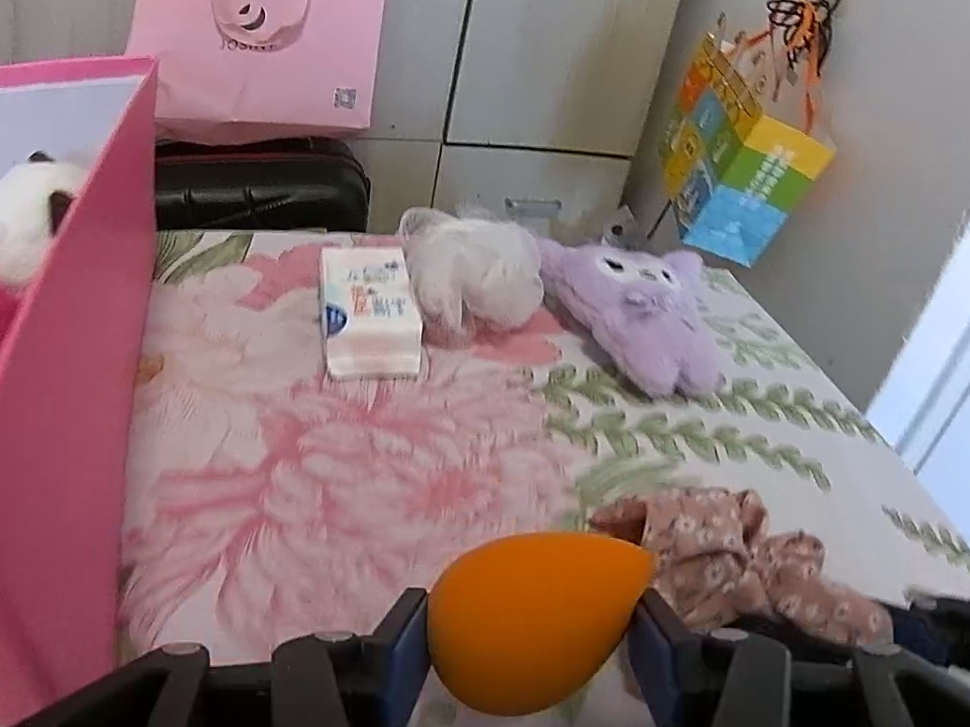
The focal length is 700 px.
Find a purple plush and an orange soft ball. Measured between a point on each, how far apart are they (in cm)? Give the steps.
Purple plush: at (639, 301), depth ≈ 32.4 cm
Orange soft ball: at (529, 614), depth ≈ 12.7 cm
Offset across the image ≈ 11.2 cm
Depth offset = 32.4 - 12.7 = 19.7 cm
Total distance = sqrt(offset across the image^2 + depth offset^2) = sqrt(11.2^2 + 19.7^2) = 22.7 cm
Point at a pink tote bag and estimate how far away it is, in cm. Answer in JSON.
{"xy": [264, 35], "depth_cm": 68.0}
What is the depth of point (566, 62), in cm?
95.9
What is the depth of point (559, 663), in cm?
12.8
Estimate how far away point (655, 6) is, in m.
0.932
